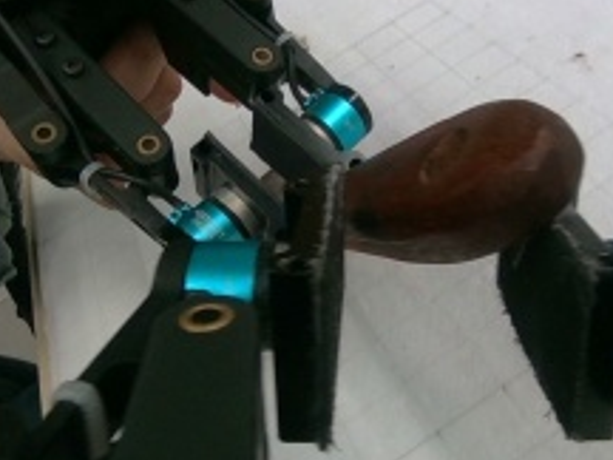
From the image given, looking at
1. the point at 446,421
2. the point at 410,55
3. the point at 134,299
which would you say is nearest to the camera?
the point at 446,421

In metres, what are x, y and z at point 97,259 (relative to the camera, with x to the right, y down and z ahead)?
(-0.098, 0.014, 0.303)

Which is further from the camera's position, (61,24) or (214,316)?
(61,24)

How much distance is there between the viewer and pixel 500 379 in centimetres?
18.6

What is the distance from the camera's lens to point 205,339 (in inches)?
2.58

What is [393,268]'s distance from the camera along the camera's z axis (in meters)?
0.226

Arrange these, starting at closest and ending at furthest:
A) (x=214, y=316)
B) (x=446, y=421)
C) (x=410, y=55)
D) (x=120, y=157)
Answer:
(x=214, y=316)
(x=120, y=157)
(x=446, y=421)
(x=410, y=55)

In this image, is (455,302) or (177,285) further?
(455,302)

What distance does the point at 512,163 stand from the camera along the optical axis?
78 millimetres

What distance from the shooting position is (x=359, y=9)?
342mm

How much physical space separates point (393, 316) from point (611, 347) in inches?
5.61

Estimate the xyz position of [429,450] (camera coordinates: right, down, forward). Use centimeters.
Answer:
(3.7, 6.5, 18.3)

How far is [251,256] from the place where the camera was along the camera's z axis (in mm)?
83

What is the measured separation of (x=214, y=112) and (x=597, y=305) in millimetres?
288

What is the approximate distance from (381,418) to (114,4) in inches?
5.71

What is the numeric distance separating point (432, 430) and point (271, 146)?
98mm

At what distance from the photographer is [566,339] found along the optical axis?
78 millimetres

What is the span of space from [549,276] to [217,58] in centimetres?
11.2

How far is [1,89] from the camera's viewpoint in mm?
143

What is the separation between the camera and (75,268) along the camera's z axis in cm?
30.6

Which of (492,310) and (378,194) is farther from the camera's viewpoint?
(492,310)

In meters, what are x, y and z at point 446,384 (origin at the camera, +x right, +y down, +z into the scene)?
(0.044, 0.048, 0.192)

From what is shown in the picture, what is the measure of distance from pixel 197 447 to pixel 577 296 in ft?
0.160
